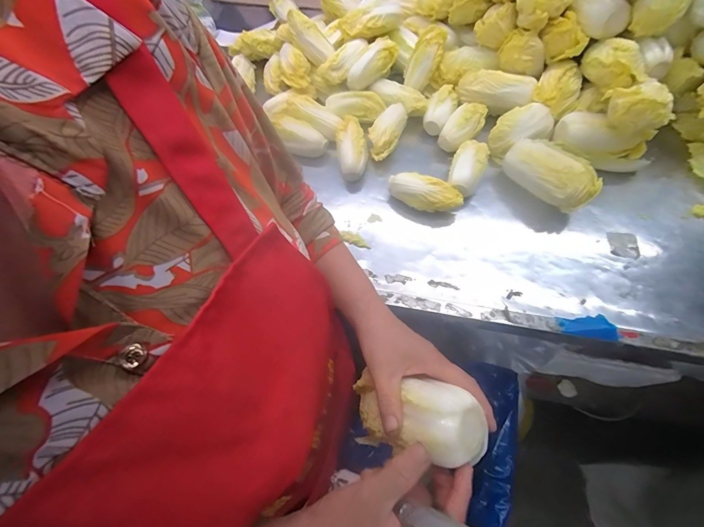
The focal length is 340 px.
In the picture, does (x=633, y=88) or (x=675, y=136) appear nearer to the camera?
(x=633, y=88)

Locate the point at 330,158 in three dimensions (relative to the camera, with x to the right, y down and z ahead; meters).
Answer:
(-0.041, -0.202, 0.662)

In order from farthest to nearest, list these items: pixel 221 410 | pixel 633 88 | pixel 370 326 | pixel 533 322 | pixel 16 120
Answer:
pixel 633 88, pixel 533 322, pixel 370 326, pixel 221 410, pixel 16 120

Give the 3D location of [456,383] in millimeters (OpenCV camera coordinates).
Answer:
(96, 110, 314)

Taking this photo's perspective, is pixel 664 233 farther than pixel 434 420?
Yes

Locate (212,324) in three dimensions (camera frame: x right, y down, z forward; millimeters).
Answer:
(-81, 35, 199)

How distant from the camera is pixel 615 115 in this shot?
1.698 feet

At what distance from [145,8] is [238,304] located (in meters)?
0.16

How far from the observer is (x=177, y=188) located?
0.19m

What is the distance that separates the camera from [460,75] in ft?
2.09

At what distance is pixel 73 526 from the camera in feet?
0.50

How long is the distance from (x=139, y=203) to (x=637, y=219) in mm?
680

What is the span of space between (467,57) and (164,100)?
24.91 inches

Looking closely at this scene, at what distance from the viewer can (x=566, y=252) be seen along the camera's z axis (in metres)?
0.54

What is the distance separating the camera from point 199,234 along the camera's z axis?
19.8 cm

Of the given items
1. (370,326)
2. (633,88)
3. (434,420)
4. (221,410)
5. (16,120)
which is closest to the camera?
(16,120)

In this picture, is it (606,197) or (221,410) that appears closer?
(221,410)

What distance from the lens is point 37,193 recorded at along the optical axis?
13.5 cm

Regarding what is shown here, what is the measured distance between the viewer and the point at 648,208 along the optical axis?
557 mm

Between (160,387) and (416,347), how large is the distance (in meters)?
0.23

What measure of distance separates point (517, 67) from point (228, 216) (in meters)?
0.63

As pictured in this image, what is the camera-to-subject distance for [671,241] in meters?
0.53

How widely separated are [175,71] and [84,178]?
78 mm
